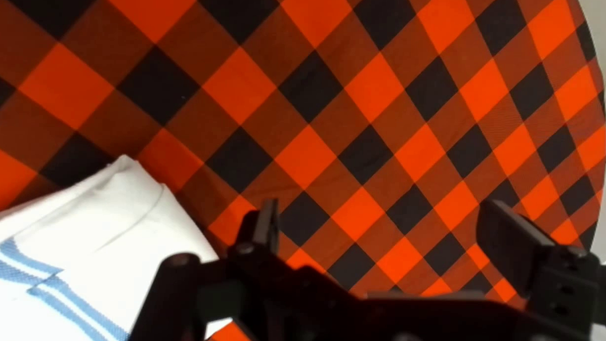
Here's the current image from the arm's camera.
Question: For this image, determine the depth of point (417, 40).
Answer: 0.294 meters

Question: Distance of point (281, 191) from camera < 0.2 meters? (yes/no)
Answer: No

